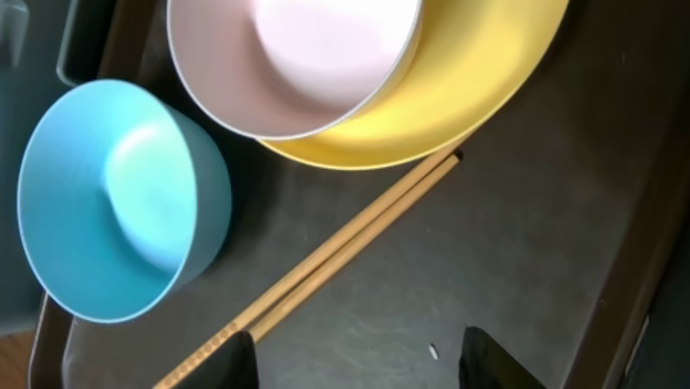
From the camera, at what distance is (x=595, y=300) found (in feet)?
0.677

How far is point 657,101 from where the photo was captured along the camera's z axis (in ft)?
0.651

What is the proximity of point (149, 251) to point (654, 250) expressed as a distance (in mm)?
257

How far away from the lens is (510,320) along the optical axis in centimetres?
21.9

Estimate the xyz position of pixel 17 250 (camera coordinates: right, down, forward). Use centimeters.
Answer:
(-19.2, 3.3, 29.1)

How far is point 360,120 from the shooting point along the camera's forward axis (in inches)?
9.44

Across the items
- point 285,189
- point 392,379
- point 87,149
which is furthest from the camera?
point 87,149

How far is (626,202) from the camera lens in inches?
7.96

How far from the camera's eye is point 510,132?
22.0 centimetres

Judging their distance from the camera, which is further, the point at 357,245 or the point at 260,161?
the point at 260,161

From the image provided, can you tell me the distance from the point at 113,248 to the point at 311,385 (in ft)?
0.460

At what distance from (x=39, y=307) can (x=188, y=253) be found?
0.157 metres

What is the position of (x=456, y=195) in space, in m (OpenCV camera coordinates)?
(0.051, 0.000, 0.228)

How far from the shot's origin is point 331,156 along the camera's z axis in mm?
234

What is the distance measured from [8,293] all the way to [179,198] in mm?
121

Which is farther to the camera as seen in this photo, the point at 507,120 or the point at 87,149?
the point at 87,149

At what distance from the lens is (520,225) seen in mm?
218

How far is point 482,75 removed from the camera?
21.7cm

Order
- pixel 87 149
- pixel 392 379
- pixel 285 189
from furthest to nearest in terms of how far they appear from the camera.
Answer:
pixel 87 149 > pixel 285 189 > pixel 392 379

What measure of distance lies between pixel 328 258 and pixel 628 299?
0.440 ft

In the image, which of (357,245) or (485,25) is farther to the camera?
(357,245)

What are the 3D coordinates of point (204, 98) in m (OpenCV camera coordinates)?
(-0.063, -0.043, 0.223)

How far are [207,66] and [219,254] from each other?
10.2 centimetres
